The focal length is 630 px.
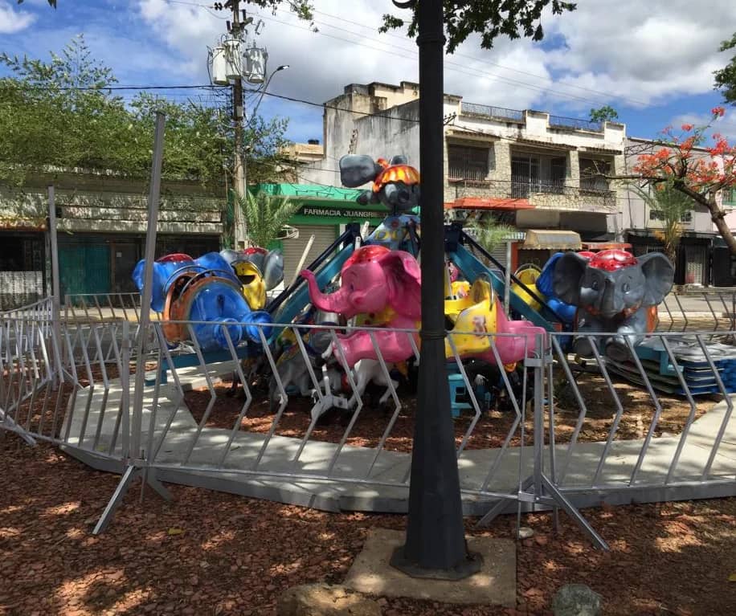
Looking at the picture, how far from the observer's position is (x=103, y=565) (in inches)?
133

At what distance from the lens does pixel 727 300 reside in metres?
14.4

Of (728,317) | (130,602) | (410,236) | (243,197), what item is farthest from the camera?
(243,197)

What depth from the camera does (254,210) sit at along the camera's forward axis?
17109 mm

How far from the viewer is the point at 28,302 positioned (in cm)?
1862

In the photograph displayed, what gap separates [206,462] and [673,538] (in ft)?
10.6

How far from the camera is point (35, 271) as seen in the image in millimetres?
18844

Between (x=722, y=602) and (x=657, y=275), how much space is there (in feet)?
15.6

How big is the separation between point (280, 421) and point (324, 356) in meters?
0.94

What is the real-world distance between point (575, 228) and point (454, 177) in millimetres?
7996

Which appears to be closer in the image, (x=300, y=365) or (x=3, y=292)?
(x=300, y=365)

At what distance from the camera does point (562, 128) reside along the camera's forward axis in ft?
97.2

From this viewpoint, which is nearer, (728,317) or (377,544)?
(377,544)

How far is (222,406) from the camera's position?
7.00 meters

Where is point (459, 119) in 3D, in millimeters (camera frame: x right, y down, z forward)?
(3831, -7931, 26484)

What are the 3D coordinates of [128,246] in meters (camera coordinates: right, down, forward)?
(-7.74, -1.97, 20.36)

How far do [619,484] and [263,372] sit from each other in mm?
4339

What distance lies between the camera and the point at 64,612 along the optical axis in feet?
9.61

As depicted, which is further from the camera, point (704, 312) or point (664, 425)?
point (704, 312)

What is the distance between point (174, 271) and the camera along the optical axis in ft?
23.8

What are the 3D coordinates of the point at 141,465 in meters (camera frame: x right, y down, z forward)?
(-1.45, 1.01, 4.03)

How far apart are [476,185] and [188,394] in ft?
72.5

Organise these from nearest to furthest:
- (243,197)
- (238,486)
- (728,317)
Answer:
1. (238,486)
2. (728,317)
3. (243,197)
